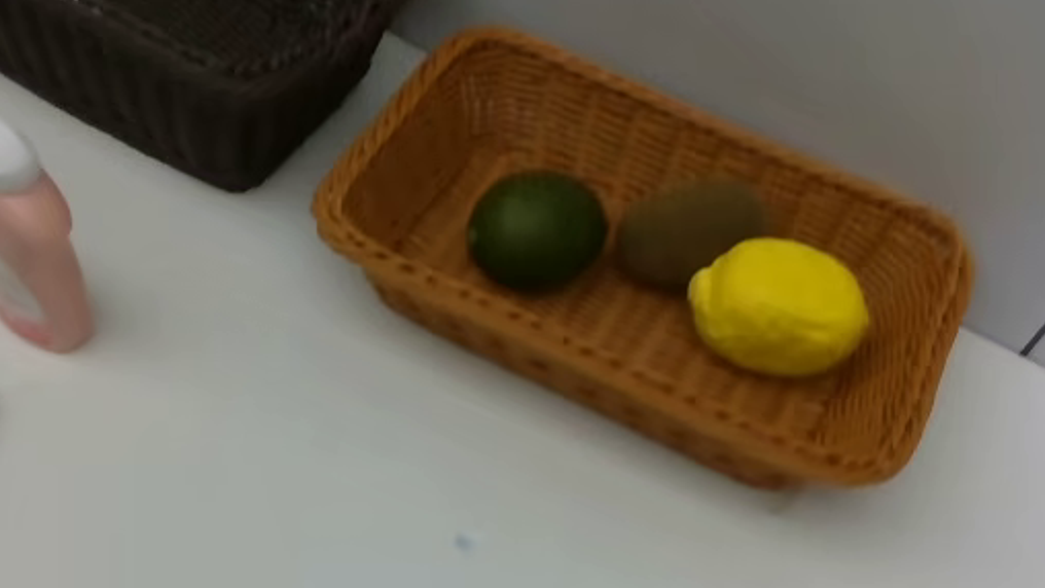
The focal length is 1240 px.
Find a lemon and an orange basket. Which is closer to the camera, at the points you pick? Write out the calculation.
Lemon: at (776, 307), depth ≈ 58.6 cm
Orange basket: at (498, 103), depth ≈ 69.4 cm
Comparison: 58.6 < 69.4
Closer to the camera: lemon
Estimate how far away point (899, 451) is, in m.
0.538
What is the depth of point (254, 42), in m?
0.720
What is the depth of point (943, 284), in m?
0.608
